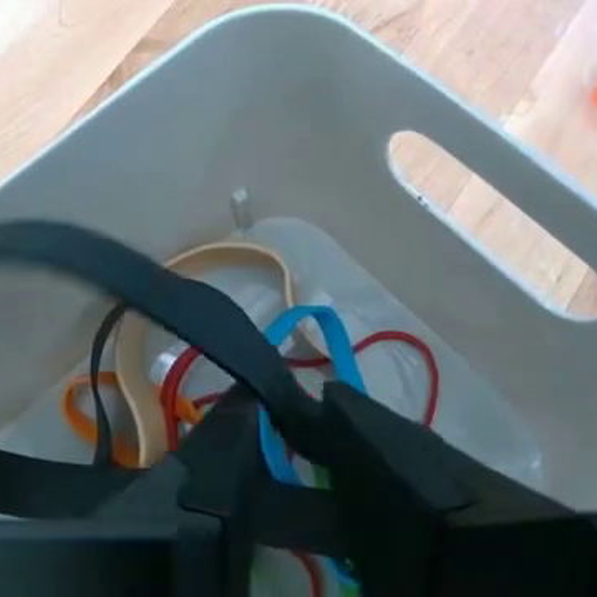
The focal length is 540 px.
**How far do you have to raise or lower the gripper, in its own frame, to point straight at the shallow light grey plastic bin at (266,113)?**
It's 5.4 centimeters up in the gripper's frame.

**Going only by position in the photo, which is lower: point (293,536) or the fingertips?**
In the photo, point (293,536) appears lower than the fingertips.

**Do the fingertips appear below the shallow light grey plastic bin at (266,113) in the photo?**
Yes.

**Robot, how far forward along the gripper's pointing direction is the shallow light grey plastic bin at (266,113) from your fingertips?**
Roughly 4.8 centimeters ahead of the tips.

